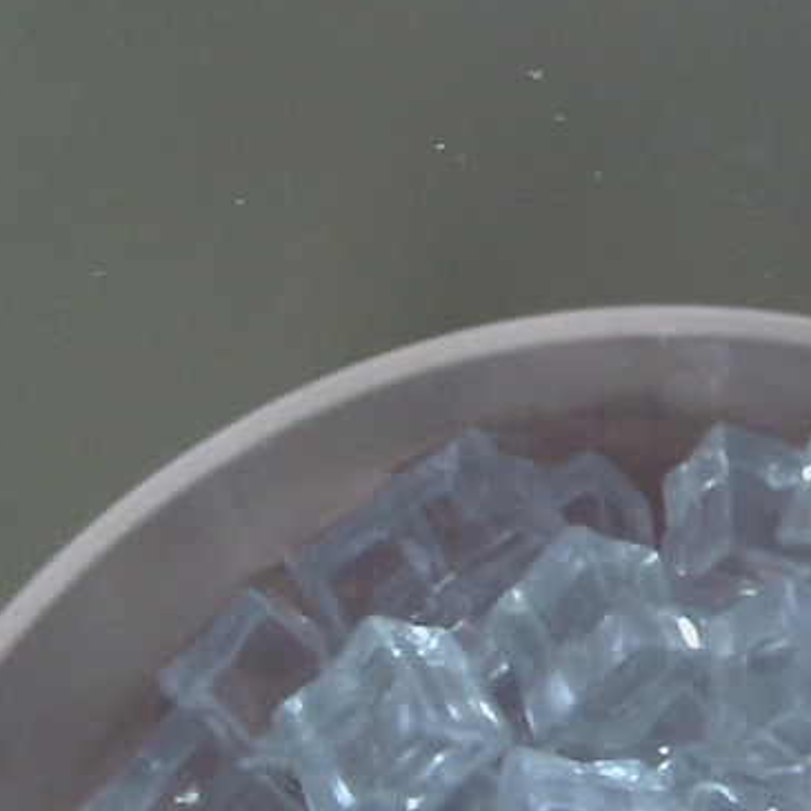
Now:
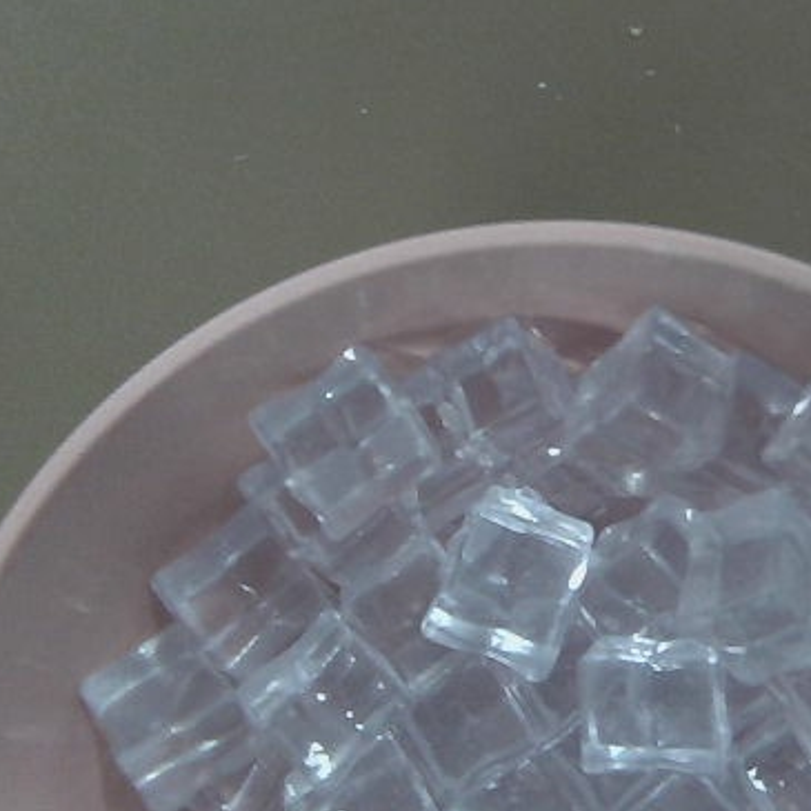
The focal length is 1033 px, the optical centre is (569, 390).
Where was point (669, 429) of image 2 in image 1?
[678, 532]
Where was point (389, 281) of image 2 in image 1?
[331, 413]
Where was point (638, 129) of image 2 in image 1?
[555, 182]
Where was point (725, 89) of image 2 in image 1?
[642, 127]
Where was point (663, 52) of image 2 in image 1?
[568, 94]
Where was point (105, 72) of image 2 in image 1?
out of view
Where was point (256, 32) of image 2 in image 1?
[96, 128]
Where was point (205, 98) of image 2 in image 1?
[45, 212]
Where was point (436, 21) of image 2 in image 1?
[307, 90]
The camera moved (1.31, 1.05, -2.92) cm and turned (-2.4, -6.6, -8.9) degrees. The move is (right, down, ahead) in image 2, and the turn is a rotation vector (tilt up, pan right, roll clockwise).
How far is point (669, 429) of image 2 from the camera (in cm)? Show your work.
In image 1: (678, 532)
Lens distortion: small
Corrected for the turn = (678, 532) rotated by (2.4, 6.6, 8.9) degrees = (779, 515)
Shift in x = 779 − 669 = 110 px
Pixels from centre = 779 − 569 = 210 px
Depth = (focal length × move right − pixels from centre × move ahead) ÷ shift = (1033 × 1.31 − 210 × (-2.92)) ÷ 110 = (1353.23 − (-613.2)) ÷ 110 = 1966.43 ÷ 110 = 17.9 cm
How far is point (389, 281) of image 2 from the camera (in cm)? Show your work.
In image 1: (331, 413)
Lens distortion: small
Corrected for the turn = (331, 413) rotated by (2.4, 6.6, 8.9) degrees = (456, 343)
Shift in x = 456 − 389 = 67 px
Pixels from centre = 456 − 569 = -113 px
Depth = (focal length × move right − pixels from centre × move ahead) ÷ shift = (1033 × 1.31 − (-113) × (-2.92)) ÷ 67 = (1353.23 − 329.96) ÷ 67 = 1023.27 ÷ 67 = 15.3 cm
